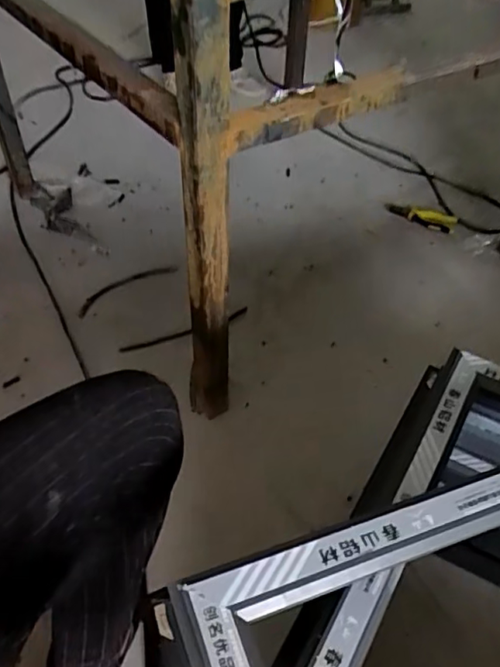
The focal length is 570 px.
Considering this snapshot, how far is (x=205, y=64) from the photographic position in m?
0.703

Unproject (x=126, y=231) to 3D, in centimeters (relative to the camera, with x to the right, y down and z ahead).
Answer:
(-29.6, -24.0, 142.0)

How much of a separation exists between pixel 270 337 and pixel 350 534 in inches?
32.24

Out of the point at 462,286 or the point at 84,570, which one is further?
the point at 462,286

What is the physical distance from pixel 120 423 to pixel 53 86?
5.276 ft

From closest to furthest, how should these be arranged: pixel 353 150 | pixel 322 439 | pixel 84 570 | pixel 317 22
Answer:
1. pixel 84 570
2. pixel 322 439
3. pixel 353 150
4. pixel 317 22

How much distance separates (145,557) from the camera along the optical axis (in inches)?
25.00

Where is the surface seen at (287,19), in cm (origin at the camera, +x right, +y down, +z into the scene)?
(13.3, -108.0, 211.1)

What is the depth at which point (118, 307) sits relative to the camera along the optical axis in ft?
4.189

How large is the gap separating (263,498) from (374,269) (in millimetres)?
635

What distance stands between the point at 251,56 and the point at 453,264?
4.377 feet

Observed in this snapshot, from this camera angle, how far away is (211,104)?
2.270ft

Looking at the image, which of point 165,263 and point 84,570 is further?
point 165,263

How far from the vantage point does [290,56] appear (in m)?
2.316

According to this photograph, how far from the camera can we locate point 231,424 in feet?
3.644

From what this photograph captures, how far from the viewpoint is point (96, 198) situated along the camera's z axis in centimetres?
154.7

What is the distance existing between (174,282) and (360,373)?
48.9cm

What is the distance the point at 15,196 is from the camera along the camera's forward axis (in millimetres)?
1540

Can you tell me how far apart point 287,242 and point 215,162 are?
0.766 metres

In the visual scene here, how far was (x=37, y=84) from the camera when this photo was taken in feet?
5.967

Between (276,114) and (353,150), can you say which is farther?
(353,150)

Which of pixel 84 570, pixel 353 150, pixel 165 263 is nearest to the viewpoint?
pixel 84 570

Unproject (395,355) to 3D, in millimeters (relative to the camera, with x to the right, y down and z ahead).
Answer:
(325, 52, 1259)
